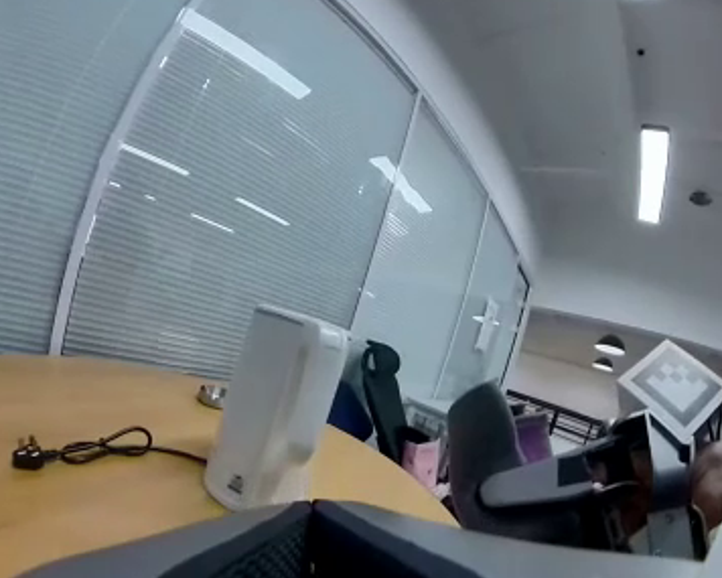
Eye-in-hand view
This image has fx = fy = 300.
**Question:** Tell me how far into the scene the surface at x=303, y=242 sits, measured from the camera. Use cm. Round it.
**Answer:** Maybe 116 centimeters.

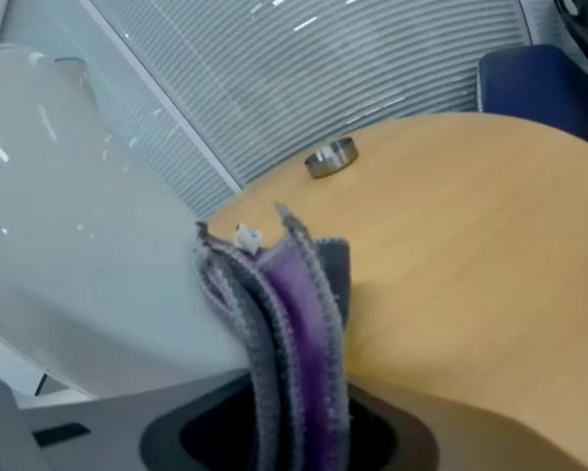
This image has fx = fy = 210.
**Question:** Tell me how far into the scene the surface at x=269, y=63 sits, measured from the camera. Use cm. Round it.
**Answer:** Maybe 52 centimeters.

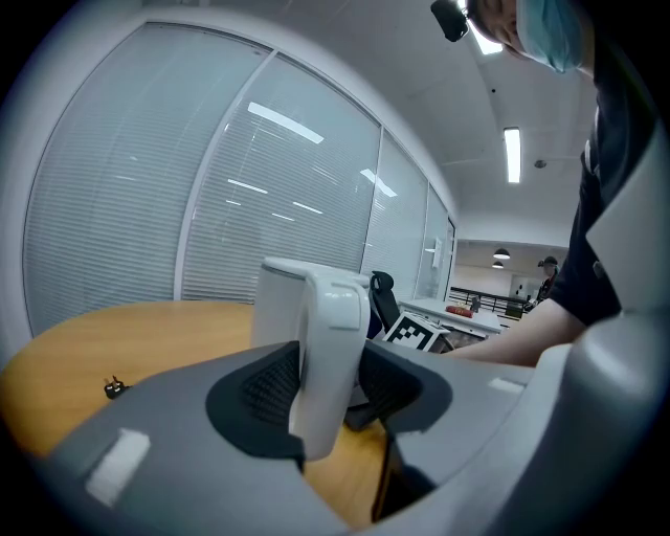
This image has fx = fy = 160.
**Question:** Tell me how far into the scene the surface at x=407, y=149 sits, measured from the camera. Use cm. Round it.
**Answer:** Maybe 141 centimeters.

